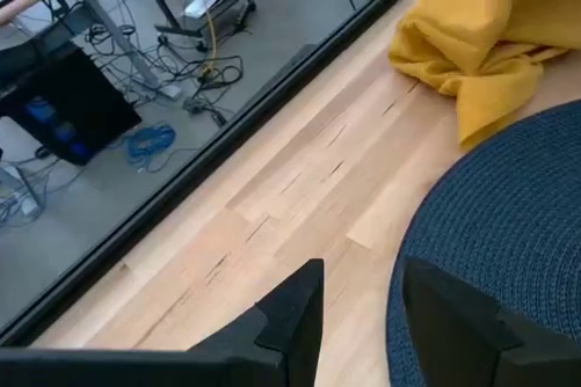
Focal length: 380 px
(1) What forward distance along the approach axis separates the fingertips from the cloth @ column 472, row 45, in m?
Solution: 0.27 m
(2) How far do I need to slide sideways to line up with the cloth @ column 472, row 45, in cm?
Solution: right 12 cm
